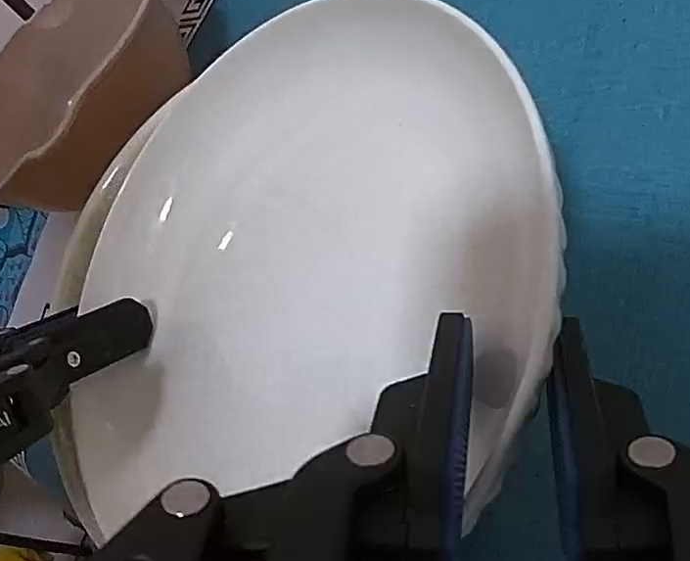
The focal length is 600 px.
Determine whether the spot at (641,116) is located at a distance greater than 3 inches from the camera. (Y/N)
Y
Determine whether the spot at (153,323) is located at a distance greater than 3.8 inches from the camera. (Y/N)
Y
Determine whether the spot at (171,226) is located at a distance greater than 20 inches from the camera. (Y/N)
N
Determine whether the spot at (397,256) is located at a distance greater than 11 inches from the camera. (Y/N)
N
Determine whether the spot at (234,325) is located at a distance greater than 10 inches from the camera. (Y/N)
N
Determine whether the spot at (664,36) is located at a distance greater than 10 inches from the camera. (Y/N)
N
